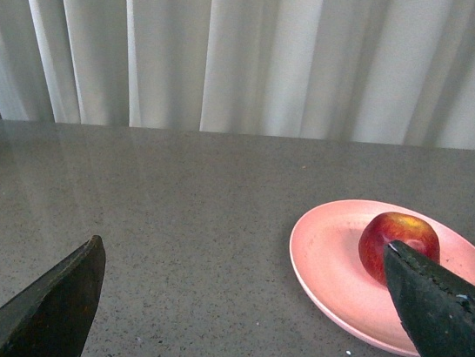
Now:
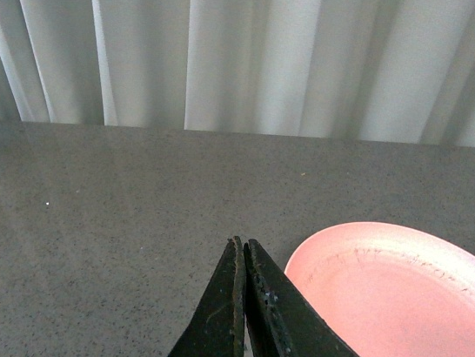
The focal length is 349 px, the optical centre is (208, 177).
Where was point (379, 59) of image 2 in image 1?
[368, 72]
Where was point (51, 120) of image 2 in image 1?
[82, 122]
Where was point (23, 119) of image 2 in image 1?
[56, 121]
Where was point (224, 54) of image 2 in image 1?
[236, 66]
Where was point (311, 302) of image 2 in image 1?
[312, 258]
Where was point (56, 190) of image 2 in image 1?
[94, 177]
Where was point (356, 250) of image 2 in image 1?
[348, 222]
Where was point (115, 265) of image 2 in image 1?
[152, 232]
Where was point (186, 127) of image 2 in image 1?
[201, 129]
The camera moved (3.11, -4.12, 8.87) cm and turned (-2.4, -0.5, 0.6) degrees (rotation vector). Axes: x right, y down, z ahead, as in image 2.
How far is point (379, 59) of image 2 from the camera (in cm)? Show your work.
In image 1: (368, 72)
Lens distortion: small
With the camera's turn undone = (368, 72) rotated by (2.4, 0.5, -0.6) degrees = (373, 54)
Parallax in x = 373 - 379 = -6 px, too small to triangulate
Depth ≈ 54.6 cm
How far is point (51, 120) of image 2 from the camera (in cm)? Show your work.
In image 1: (82, 122)
Lens distortion: small
With the camera's turn undone = (82, 122) rotated by (2.4, 0.5, -0.6) degrees = (84, 108)
Parallax in x = 84 - 51 = 33 px
Pixels from centre = 84 - 208 = -124 px
Depth = (focal length × move right - pixels from centre × move ahead) / parallax = (349 × 3.11 - (-124) × 8.87) / 33 = (1085.39 - (-1099.88)) / 33 = 2185.27 / 33 = 66.2 cm
